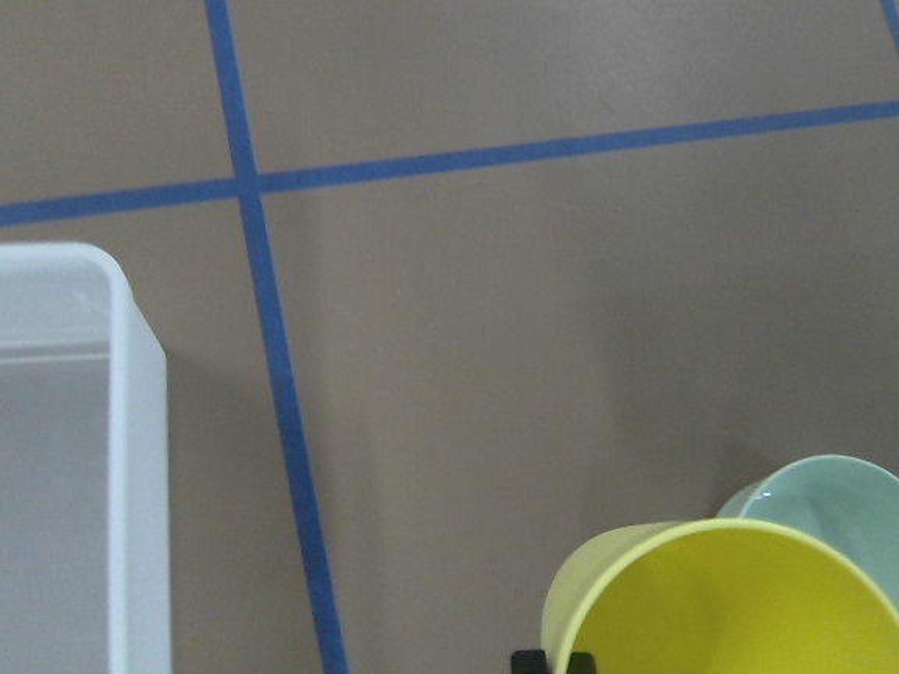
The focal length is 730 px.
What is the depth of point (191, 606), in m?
0.294
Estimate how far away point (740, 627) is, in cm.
21.5
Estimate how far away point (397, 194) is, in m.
0.355
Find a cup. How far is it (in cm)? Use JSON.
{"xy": [715, 595], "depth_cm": 21.6}
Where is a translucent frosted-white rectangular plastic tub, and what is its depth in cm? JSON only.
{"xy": [85, 542], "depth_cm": 29.0}
